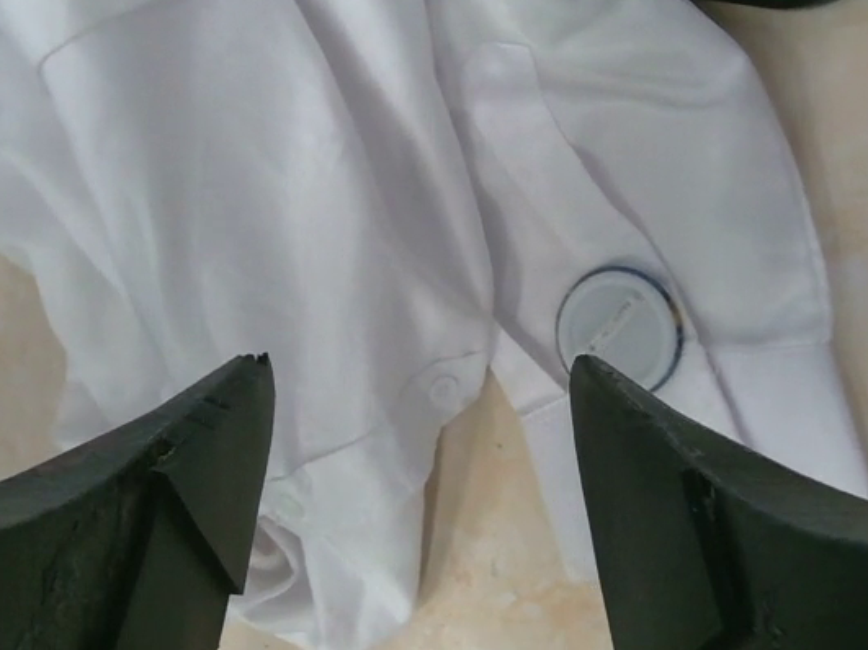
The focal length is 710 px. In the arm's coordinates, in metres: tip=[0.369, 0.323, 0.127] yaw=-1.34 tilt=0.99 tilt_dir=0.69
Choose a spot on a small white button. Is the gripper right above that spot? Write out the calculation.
Small white button: pixel (620, 324)
Where the gripper would land: (594, 328)
Gap right in the picture: about 0.009 m
Gap up in the picture: about 0.002 m
Picture right, in the arm's axes = (cos(yaw), sin(yaw)) = (cos(-1.34), sin(-1.34)) = (0.229, -0.973)
Picture up, in the arm's axes = (-sin(yaw), cos(yaw)) = (0.973, 0.229)
Move = gap right * picture right + gap up * picture up = 0.009 * (0.229, -0.973) + 0.002 * (0.973, 0.229) = (0.004, -0.008) m
New position = tip + move = (0.369, 0.323) + (0.004, -0.008) = (0.373, 0.315) m
Length of the move = sqrt(0.004^2 + (-0.008)^2) = 0.009 m
Lined up (within 0.02 m)? 0.009 < 0.02, so yes
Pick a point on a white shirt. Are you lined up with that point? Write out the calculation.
White shirt: pixel (316, 120)
Where the gripper would land: (594, 328)
Gap right in the picture: about -0.078 m
Gap up in the picture: about 0.069 m
Picture right, in the arm's axes = (cos(yaw), sin(yaw)) = (cos(-1.34), sin(-1.34)) = (0.229, -0.973)
Picture up, in the arm's axes = (-sin(yaw), cos(yaw)) = (0.973, 0.229)
Move = gap right * picture right + gap up * picture up = -0.078 * (0.229, -0.973) + 0.069 * (0.973, 0.229) = (0.049, 0.092) m
New position = tip + move = (0.369, 0.323) + (0.049, 0.092) = (0.418, 0.415) m
Length of the move = sqrt(0.049^2 + 0.092^2) = 0.104 m
Lined up (within 0.02 m)? 0.104 >= 0.02, so no
